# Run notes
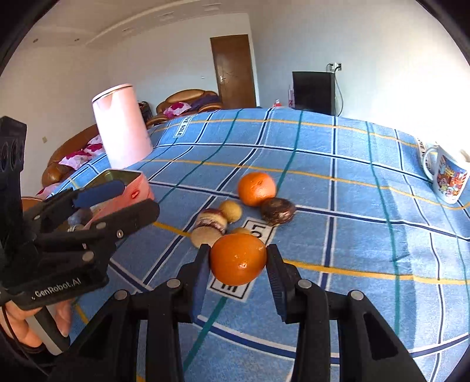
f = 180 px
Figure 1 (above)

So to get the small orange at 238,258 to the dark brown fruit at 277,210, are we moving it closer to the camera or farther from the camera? farther
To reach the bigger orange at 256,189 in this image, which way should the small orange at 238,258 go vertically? up
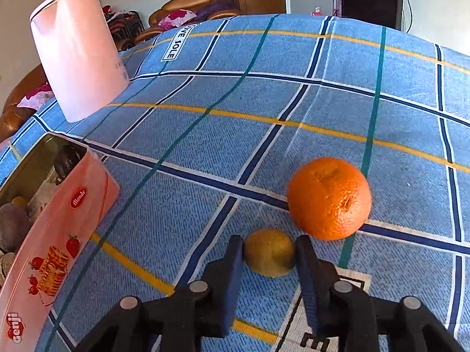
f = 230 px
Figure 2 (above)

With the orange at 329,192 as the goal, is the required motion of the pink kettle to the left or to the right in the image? right
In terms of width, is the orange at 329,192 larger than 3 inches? Nope
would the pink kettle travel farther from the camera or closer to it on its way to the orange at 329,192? closer
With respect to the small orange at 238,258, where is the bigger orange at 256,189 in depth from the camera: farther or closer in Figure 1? farther
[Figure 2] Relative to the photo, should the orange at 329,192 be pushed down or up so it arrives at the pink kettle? up
